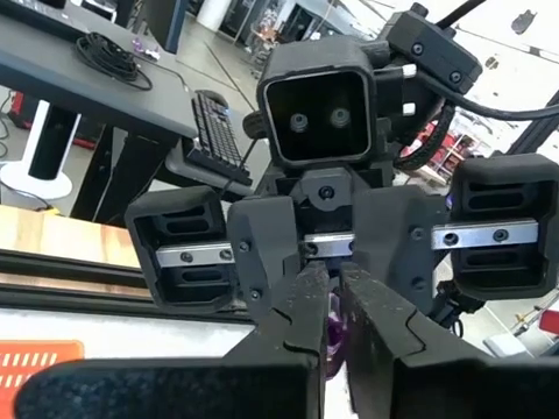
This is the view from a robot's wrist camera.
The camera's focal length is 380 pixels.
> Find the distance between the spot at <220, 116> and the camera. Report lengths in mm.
Around 1050mm.
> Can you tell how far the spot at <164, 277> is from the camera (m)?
I'd say 0.195m.
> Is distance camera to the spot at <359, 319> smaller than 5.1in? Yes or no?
Yes.
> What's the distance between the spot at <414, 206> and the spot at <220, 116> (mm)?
About 962mm, straight-line.
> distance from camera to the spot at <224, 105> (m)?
About 1.154m from the camera.
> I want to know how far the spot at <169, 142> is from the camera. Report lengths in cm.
Close to 75.7cm.
